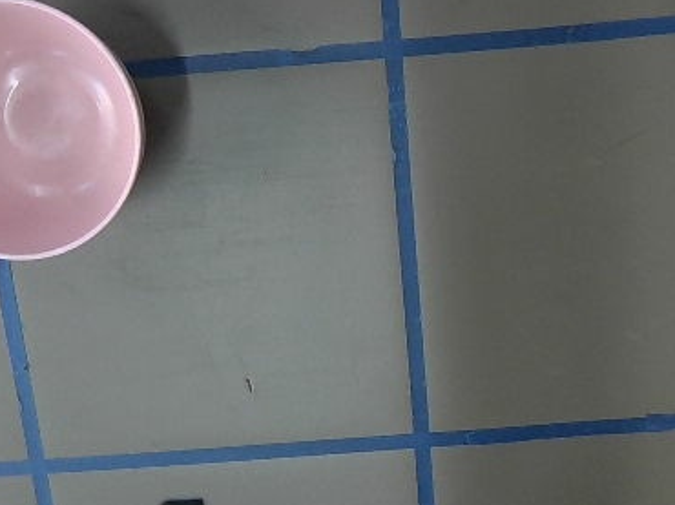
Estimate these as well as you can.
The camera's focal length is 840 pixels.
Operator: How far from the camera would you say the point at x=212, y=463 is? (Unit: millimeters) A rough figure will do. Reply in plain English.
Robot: The point at x=212, y=463 appears at a camera distance of 538 millimetres.
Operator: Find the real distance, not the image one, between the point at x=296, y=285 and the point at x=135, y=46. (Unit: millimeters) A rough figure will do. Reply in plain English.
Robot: Straight-line distance, the point at x=296, y=285 to the point at x=135, y=46: 164 millimetres.
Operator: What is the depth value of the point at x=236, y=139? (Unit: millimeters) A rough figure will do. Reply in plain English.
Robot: From the lens, the point at x=236, y=139 is about 486 millimetres away.
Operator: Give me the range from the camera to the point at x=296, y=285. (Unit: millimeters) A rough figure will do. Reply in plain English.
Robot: Relative to the camera, the point at x=296, y=285 sits at a depth of 505 millimetres.
